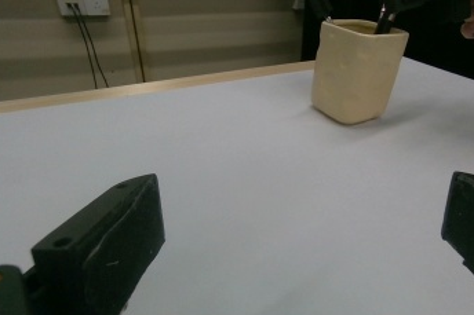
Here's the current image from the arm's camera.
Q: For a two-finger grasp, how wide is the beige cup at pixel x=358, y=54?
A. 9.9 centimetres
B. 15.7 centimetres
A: A. 9.9 centimetres
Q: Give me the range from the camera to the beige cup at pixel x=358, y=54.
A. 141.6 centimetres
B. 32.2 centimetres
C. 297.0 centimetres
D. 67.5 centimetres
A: B. 32.2 centimetres
